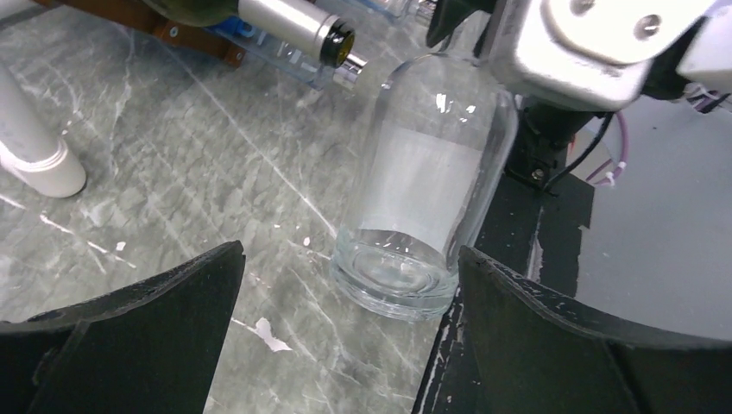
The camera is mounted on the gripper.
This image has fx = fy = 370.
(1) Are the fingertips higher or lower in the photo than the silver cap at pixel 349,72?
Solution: lower
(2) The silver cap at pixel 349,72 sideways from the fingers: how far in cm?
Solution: 1.0 centimetres to the left
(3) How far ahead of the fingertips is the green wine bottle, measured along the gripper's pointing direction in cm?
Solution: 14.5 centimetres
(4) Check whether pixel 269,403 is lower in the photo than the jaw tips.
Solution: yes
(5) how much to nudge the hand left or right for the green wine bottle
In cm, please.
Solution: 3.7 centimetres to the left
